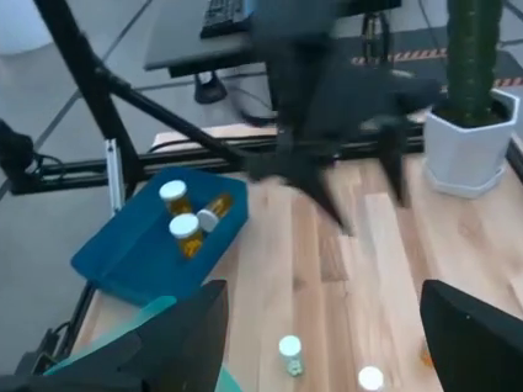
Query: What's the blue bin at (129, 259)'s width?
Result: Around 10.6 inches.
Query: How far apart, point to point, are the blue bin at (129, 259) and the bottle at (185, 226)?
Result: Around 5.5 inches.
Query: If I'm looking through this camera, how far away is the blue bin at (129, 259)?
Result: Around 27.1 inches.
